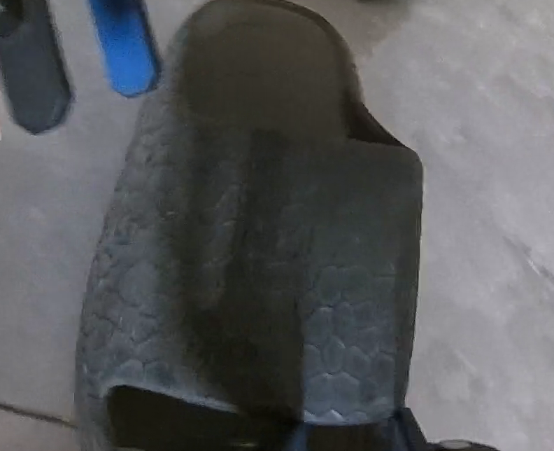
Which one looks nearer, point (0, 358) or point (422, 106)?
point (0, 358)

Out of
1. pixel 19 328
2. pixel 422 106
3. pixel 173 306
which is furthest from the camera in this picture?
pixel 422 106

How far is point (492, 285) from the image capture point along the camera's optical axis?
22.2 cm

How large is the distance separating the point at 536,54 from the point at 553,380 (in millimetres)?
265

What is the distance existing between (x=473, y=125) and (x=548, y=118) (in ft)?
0.242

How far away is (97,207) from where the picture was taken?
7.80 inches

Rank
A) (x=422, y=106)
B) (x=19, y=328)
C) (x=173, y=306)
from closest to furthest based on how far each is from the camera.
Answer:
(x=173, y=306) → (x=19, y=328) → (x=422, y=106)

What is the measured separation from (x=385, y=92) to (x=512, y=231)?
10.2cm

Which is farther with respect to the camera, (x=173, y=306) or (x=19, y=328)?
(x=19, y=328)

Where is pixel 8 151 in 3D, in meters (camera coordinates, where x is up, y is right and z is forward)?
(0.035, -0.117, 0.204)

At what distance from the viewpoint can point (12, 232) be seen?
184mm

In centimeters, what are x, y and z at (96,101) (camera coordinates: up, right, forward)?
(5.9, -8.5, 22.9)

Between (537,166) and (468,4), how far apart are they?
16.5cm

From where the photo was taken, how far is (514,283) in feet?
0.742

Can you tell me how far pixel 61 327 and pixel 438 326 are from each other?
0.481ft

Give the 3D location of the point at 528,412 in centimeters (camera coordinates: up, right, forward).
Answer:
(-7.7, 10.4, 18.9)

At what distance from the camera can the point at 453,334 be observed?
0.203 metres

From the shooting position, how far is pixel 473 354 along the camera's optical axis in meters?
0.199

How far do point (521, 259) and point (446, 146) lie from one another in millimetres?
73

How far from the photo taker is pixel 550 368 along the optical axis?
20.3 centimetres

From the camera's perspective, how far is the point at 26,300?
172 mm

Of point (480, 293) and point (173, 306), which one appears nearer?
point (173, 306)

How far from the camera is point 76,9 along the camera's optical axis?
0.270 m
